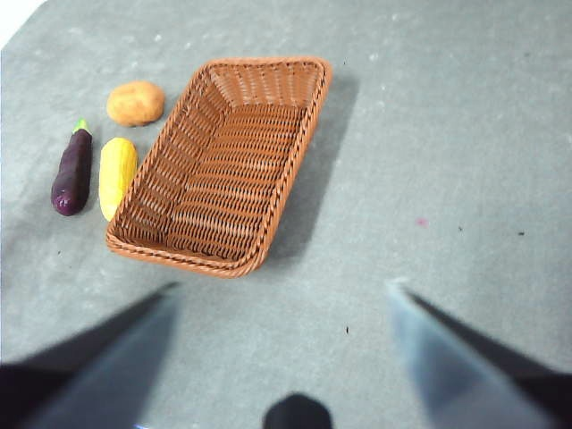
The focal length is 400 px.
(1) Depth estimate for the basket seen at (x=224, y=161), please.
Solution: ~51.1 cm
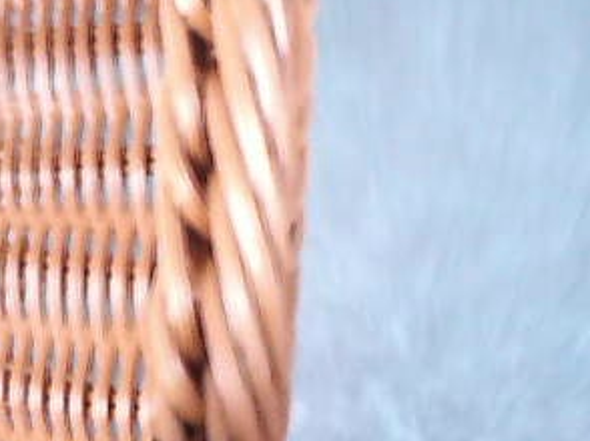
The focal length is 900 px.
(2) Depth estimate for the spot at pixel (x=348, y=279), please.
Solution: ~29.0 cm
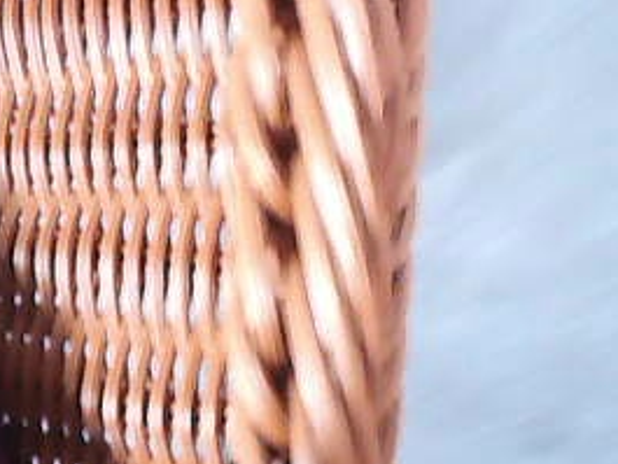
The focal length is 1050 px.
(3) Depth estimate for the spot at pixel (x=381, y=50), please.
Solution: ~9.8 cm
